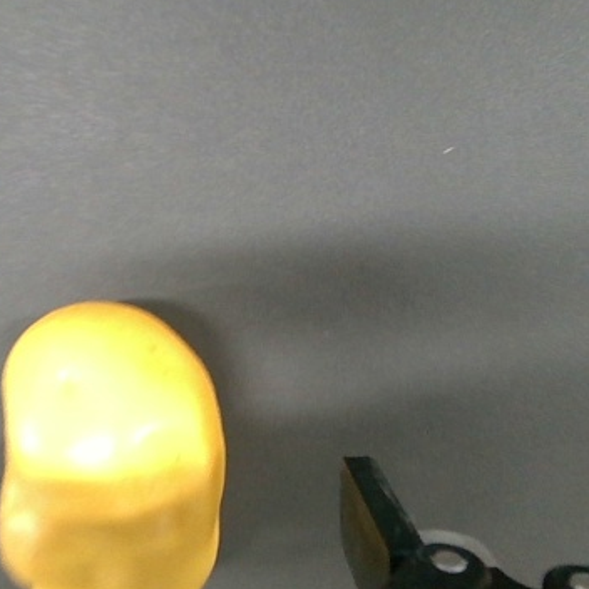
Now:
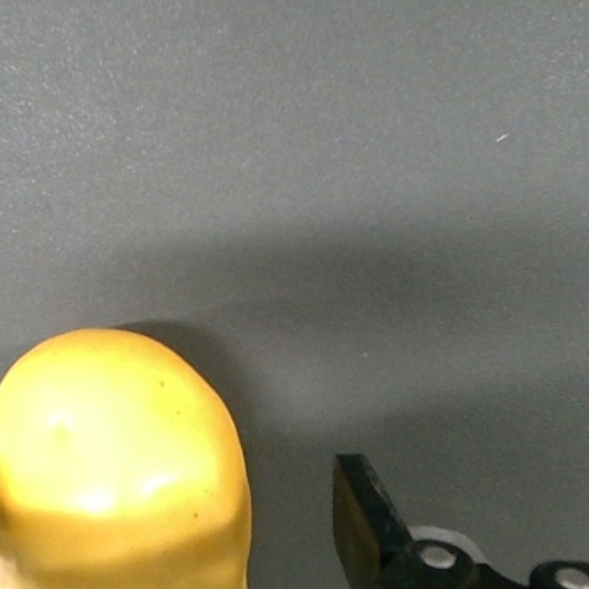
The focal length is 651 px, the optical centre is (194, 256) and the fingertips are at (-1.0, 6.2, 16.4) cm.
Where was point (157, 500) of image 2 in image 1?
[148, 444]
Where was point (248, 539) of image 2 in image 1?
[221, 485]
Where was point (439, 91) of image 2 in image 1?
[396, 108]
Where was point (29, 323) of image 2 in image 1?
[36, 298]
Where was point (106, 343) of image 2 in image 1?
[105, 315]
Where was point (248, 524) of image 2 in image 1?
[222, 472]
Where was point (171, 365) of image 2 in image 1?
[161, 335]
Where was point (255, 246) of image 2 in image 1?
[234, 237]
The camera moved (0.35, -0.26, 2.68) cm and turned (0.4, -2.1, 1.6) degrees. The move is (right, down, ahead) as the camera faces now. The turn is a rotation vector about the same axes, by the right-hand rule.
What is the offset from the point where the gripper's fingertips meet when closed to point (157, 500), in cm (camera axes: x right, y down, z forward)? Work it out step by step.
Match in image 1: (148, 444)
Lens distortion: small
Without the rotation = (148, 444) rotated by (-0.4, 2.1, -1.6) degrees = (177, 449)
Parallax in y = 449 − 500 = -51 px
Pixels from centre = 449 − 256 = 193 px
Depth = (focal length × move down − pixels from centre × move ahead) ÷ parallax = (651 × (-0.26) − 193 × 2.68) ÷ (-51) = (-169.26 − 517.24) ÷ (-51) = -686.5 ÷ (-51) = 13.5 cm
Right of the camera = (x − centre x) × depth ÷ focal length = (157 − 194) × 13.5 ÷ 651 = -0.8 cm
Down from the camera = (y − centre y) × depth ÷ focal length = (500 − 256) × 13.5 ÷ 651 = 5.1 cm
Offset = (right, down, depth) − fingertips = (-0.8, 5.1, 13.5) − (-1.0, 6.2, 16.4) = (0.2, -1.1, -2.9) cm
Between the fingers? maybe
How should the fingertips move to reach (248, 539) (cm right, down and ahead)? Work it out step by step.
Match in image 1: (221, 485)
Lens distortion: small
Without the rotation = (221, 485) rotated by (-0.4, 2.1, -1.6) degrees = (252, 489)
Parallax in y = 489 − 539 = -50 px
Pixels from centre = 489 − 256 = 233 px
Depth = (focal length × move down − pixels from centre × move ahead) ÷ parallax = (651 × (-0.26) − 233 × 2.68) ÷ (-50) = (-169.26 − 624.44) ÷ (-50) = -793.7 ÷ (-50) = 15.9 cm
Right of the camera = (x − centre x) × depth ÷ focal length = (248 − 194) × 15.9 ÷ 651 = 1.3 cm
Down from the camera = (y − centre y) × depth ÷ focal length = (539 − 256) × 15.9 ÷ 651 = 6.9 cm
Offset = (right, down, depth) − fingertips = (1.3, 6.9, 15.9) − (-1.0, 6.2, 16.4) = (2.3, 0.7, -0.5) cm
Between the fingers? maybe
